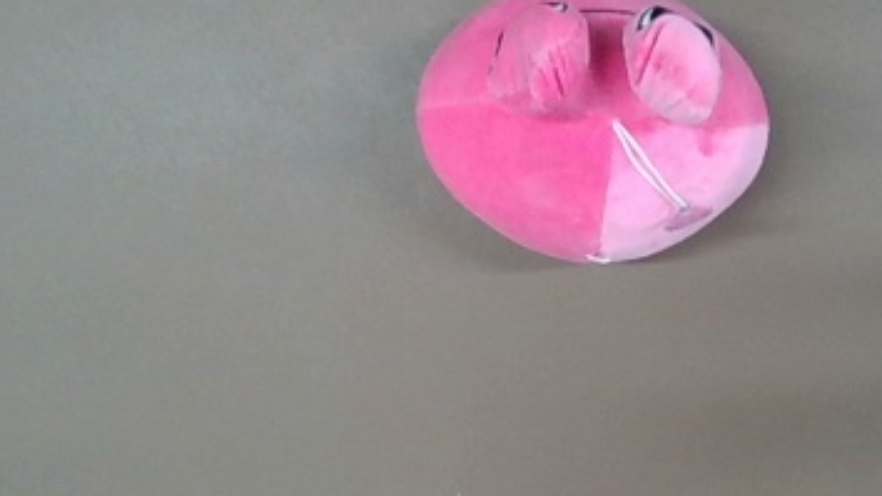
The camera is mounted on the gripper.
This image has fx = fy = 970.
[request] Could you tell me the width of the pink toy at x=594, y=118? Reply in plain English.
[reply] The pink toy at x=594, y=118 is approximately 15.9 cm in width.
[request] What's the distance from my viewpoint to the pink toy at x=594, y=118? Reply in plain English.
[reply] The pink toy at x=594, y=118 has a depth from the camera of 45.6 cm.
